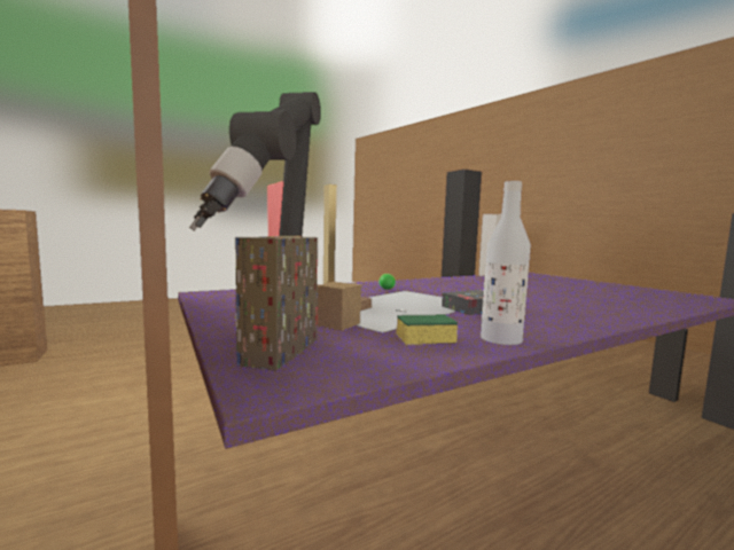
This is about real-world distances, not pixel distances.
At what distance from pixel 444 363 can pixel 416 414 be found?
56.73 inches

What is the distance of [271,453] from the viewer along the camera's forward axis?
59.92 inches

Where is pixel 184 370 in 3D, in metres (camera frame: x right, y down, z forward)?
(-1.185, 0.620, 2.353)

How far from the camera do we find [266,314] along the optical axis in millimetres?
514

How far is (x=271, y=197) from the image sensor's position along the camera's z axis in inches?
90.70

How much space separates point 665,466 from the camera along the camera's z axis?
4.944 feet

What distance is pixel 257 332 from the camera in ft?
1.710

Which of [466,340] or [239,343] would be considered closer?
[239,343]

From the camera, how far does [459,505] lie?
4.131ft

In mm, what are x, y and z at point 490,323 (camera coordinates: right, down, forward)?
(234, 93, 690)

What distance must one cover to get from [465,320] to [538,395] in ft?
5.297

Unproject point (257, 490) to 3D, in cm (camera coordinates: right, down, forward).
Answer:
(-39.3, 77.5, 130.2)

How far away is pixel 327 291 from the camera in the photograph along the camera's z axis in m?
0.740

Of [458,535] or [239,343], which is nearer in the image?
[239,343]

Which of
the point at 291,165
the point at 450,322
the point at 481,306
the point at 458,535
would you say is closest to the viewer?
the point at 450,322

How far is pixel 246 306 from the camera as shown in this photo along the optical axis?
521 millimetres

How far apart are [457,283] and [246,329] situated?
3.552 ft

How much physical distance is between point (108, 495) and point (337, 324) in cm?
119.1

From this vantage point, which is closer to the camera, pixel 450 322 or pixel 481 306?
pixel 450 322

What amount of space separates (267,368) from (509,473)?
1325mm

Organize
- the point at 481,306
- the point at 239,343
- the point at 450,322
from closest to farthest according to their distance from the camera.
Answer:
the point at 239,343
the point at 450,322
the point at 481,306

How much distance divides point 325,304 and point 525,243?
402mm

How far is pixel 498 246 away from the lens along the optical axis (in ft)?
2.192
